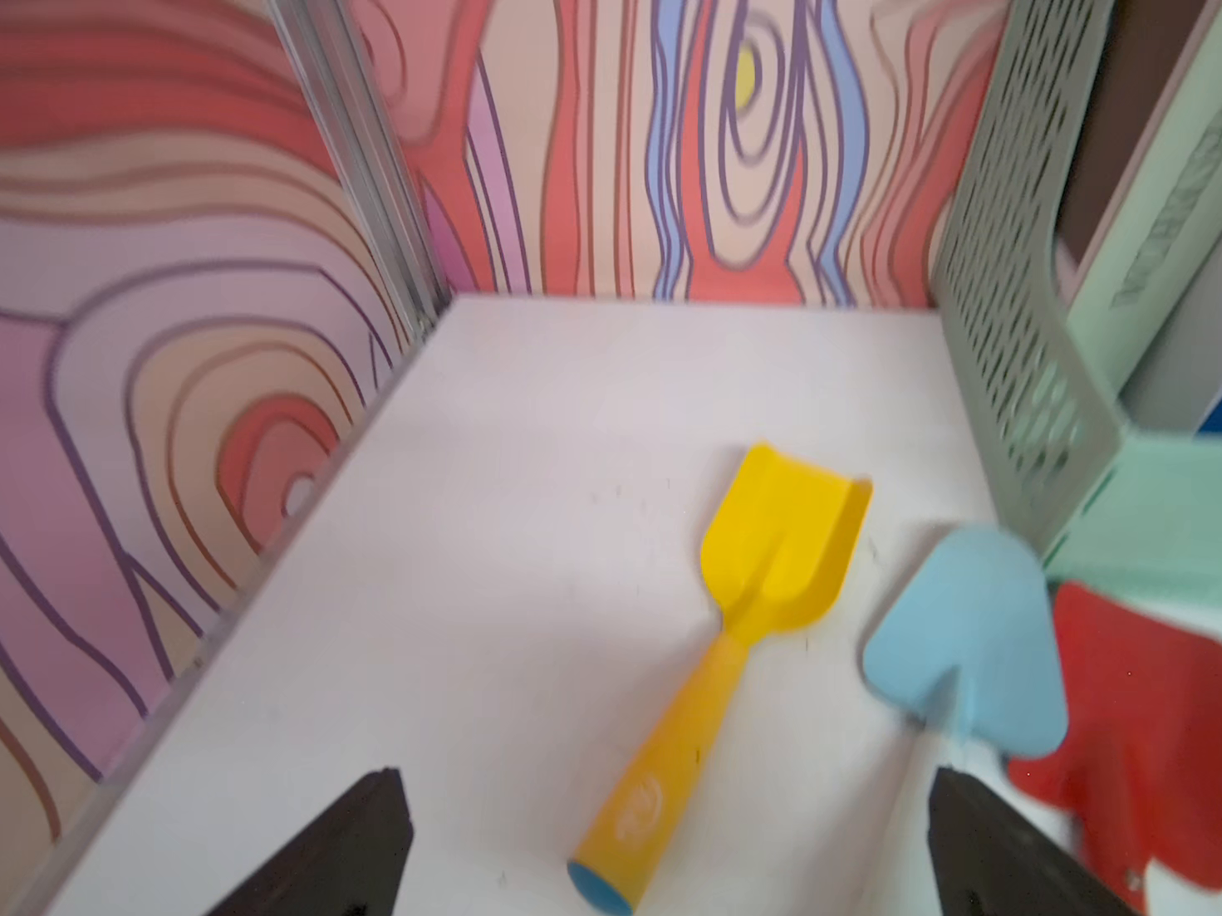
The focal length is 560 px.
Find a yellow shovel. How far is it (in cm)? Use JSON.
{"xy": [777, 551], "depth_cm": 27.3}
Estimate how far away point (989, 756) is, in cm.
21.6
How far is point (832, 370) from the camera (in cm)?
36.9
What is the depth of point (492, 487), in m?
0.321
